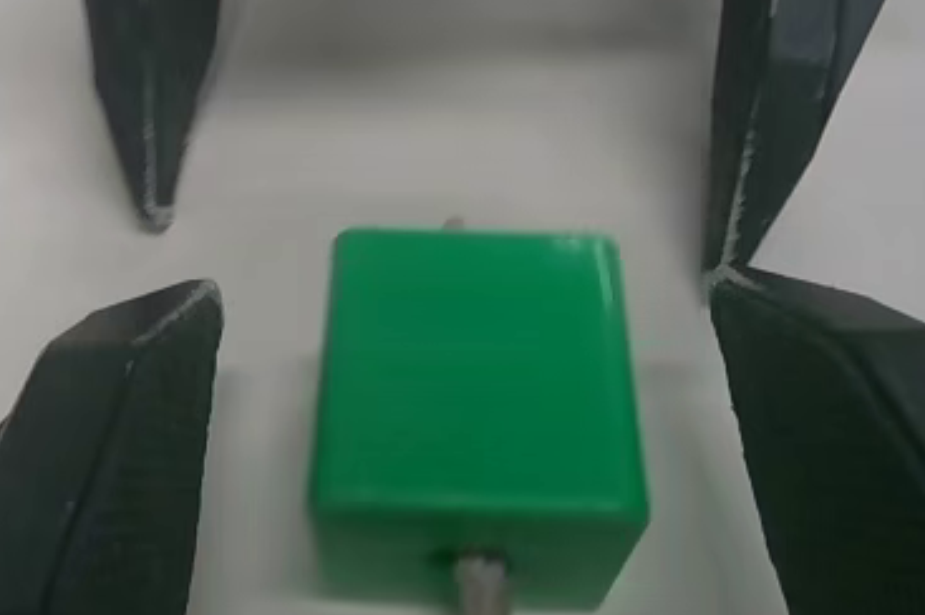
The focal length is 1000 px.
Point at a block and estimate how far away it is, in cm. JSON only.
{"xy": [475, 409], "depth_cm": 8.6}
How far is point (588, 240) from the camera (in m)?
0.096
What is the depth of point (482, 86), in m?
0.142
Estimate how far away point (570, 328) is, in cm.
9.0
